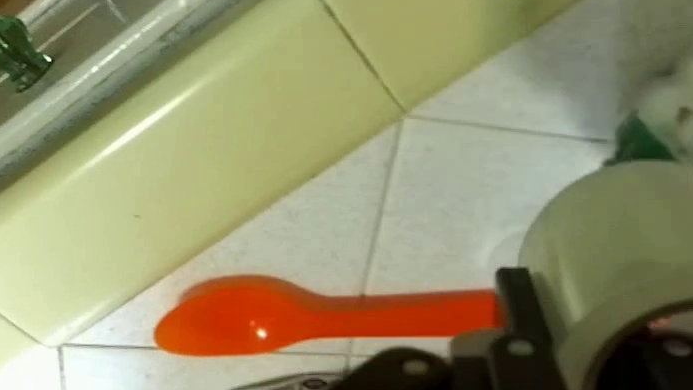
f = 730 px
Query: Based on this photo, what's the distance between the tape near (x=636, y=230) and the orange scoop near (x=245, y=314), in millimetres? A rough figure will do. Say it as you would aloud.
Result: one hundred sixty millimetres
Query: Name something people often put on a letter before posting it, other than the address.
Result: A postage stamp
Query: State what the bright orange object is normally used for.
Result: It is a spoon, normally used for scooping, stirring or eating food.
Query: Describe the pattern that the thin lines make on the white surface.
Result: A grid of tile joints
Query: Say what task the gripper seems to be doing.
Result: It seems to be picking up or putting down an orange spoon on a tiled surface.
